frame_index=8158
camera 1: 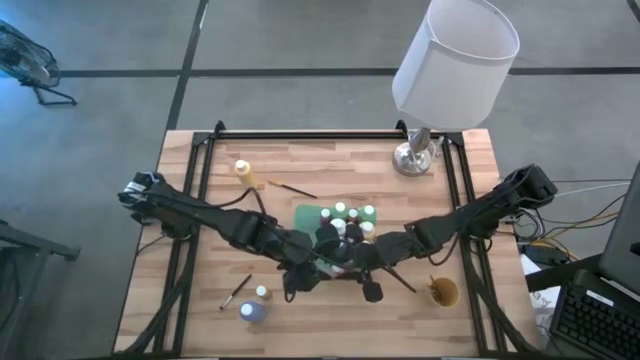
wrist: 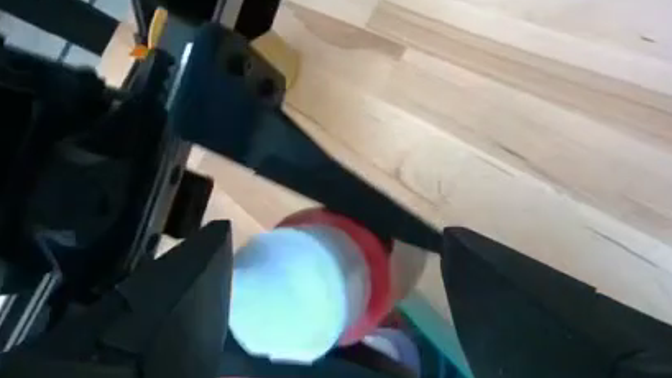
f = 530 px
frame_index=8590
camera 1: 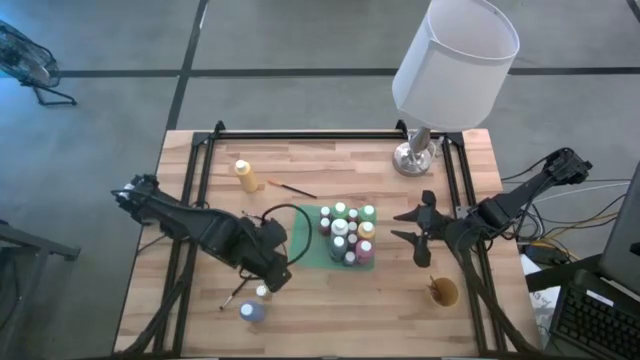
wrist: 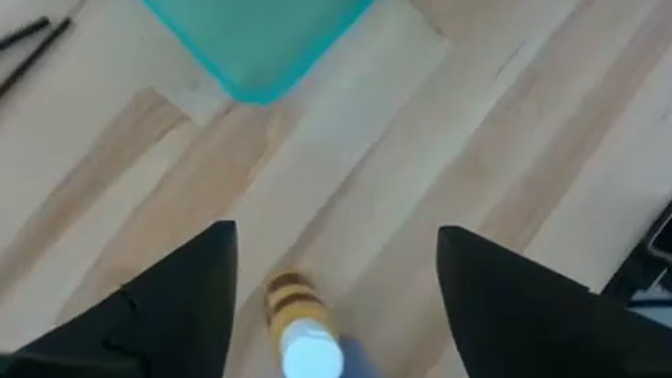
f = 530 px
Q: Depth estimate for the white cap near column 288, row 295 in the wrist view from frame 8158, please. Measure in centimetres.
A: 10.8 cm
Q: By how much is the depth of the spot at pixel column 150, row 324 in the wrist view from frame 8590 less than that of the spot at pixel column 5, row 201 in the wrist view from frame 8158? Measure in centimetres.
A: 5.2 cm
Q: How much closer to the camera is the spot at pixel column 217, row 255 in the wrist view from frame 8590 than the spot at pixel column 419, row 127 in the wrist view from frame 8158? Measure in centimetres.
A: 28.8 cm
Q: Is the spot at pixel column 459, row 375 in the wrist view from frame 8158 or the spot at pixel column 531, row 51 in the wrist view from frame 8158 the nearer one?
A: The spot at pixel column 459, row 375 in the wrist view from frame 8158
